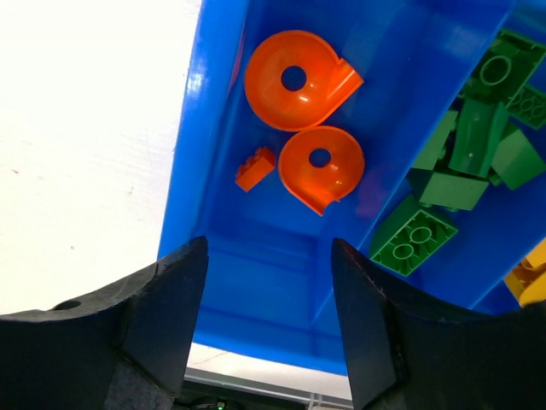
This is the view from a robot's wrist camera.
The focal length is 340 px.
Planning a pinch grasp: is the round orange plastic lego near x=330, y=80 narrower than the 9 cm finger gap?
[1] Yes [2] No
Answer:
1
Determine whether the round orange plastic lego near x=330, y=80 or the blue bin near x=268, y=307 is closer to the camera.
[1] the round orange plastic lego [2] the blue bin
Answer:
1
